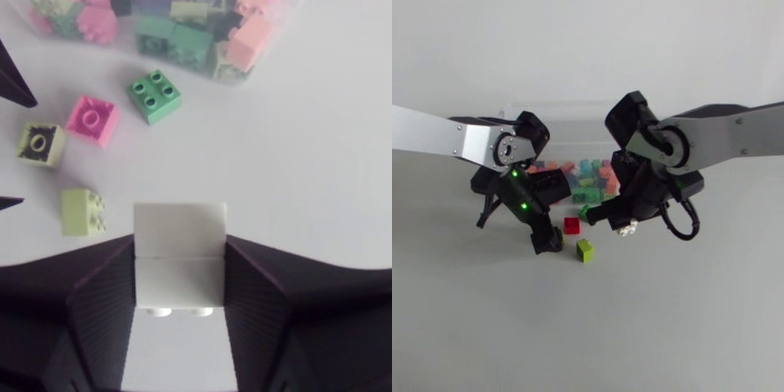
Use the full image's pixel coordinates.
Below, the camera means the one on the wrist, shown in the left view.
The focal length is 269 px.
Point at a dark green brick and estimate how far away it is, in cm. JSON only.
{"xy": [156, 97], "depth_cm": 19.7}
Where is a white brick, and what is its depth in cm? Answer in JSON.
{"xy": [180, 265], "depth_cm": 8.4}
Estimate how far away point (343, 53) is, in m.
0.239
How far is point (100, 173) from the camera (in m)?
0.201
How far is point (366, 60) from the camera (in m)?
0.239
